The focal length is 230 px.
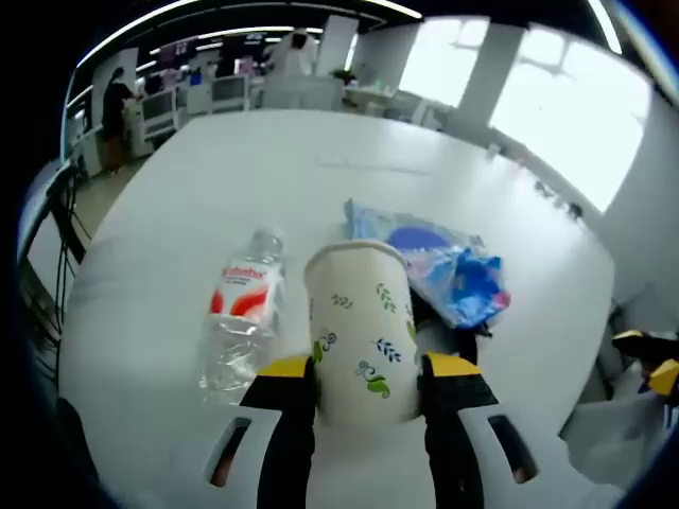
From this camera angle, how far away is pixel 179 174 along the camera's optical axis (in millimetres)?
304

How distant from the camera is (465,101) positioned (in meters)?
2.294

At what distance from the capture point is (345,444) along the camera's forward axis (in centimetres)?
12.8

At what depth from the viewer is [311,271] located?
10.8cm

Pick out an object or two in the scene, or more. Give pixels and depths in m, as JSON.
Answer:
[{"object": "leaf-printed paper cup", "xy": [361, 331], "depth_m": 0.088}]

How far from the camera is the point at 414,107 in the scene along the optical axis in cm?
243.2

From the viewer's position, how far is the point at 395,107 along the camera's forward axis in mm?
2558

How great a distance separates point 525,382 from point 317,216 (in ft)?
1.136

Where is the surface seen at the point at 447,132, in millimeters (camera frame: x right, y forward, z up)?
(1208, 2667, 1832)

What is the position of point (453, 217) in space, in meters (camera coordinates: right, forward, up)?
(0.169, 0.389, 0.080)

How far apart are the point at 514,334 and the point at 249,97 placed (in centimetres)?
277.2

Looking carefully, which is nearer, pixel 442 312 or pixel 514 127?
pixel 442 312

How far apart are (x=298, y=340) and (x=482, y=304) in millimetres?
186

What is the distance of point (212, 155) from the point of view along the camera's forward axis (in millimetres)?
371

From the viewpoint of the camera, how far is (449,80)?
2396 millimetres

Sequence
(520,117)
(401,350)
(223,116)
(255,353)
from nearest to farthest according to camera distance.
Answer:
1. (401,350)
2. (255,353)
3. (223,116)
4. (520,117)

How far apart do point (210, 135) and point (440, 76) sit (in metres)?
3.649
